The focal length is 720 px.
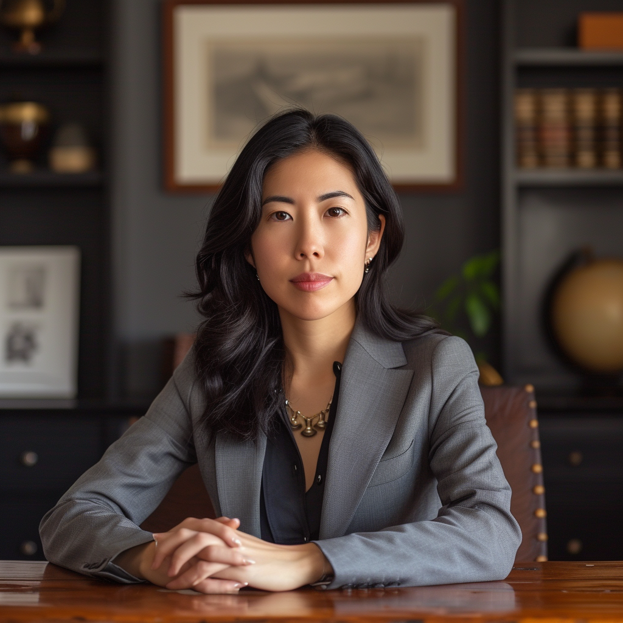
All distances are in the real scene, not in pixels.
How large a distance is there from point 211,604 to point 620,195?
2.87 m

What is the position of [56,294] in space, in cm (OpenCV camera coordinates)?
(-114, -8, 322)

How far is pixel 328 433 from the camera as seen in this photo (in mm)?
1500

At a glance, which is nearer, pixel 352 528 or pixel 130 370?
pixel 352 528

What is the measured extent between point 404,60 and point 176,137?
1.06 metres

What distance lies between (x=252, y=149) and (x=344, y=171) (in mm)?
200

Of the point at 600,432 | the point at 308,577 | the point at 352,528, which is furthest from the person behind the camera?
the point at 600,432

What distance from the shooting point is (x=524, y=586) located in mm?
1005

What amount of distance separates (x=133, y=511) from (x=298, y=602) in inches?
24.2

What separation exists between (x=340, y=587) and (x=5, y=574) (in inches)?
20.1

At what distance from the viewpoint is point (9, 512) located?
2.71 metres

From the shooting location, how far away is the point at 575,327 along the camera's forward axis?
114 inches

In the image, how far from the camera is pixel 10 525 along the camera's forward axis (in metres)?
2.71

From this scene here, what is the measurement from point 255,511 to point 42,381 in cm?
207

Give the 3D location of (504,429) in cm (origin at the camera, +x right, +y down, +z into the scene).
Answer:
(42, 26, 158)

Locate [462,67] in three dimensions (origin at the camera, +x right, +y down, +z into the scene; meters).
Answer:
(0.66, -1.06, 3.14)

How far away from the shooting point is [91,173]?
3006 mm

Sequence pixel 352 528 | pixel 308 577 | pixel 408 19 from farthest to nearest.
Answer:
pixel 408 19, pixel 352 528, pixel 308 577

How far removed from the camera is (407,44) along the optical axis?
10.3 feet

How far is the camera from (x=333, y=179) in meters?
1.48

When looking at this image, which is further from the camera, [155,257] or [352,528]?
[155,257]

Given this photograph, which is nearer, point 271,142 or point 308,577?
point 308,577

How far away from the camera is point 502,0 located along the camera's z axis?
2.87 m
